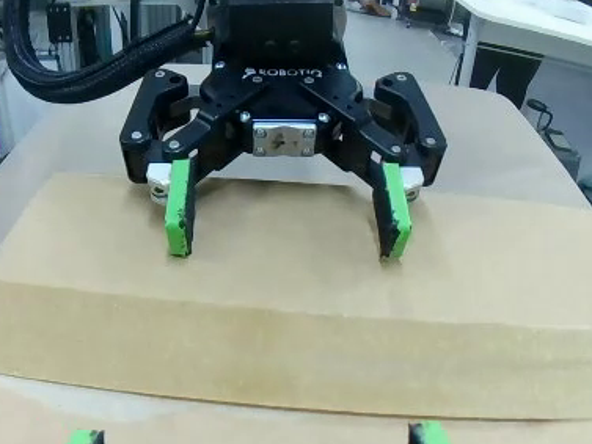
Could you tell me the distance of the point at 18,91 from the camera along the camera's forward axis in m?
1.854

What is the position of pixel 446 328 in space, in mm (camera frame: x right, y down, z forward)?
(60, 41, 216)

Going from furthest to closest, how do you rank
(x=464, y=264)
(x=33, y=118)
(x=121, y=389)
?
(x=33, y=118), (x=464, y=264), (x=121, y=389)

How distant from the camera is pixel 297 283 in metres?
0.229

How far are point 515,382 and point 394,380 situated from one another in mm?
44

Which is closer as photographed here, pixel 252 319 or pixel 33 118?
pixel 252 319

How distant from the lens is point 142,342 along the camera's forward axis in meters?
0.194

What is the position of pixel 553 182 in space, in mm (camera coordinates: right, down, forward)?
(277, -46, 566)

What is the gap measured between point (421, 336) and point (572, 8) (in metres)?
1.695

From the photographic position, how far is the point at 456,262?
25.1cm

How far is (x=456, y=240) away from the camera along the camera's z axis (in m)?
0.265

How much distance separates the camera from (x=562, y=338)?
210 mm

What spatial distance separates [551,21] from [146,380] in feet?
5.295

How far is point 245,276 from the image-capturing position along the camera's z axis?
0.230 meters

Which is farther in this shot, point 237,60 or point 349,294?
point 237,60

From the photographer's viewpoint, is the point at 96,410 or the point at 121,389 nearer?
the point at 96,410

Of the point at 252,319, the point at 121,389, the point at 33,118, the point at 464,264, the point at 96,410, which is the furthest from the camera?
the point at 33,118

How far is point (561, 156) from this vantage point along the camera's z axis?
5.612ft

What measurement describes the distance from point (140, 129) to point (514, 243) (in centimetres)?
18.7

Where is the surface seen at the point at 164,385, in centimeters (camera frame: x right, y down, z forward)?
(-4.4, 5.5, 18.0)

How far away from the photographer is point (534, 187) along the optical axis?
1.807ft

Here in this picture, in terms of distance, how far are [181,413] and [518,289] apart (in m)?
0.160

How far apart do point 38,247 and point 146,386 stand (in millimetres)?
94
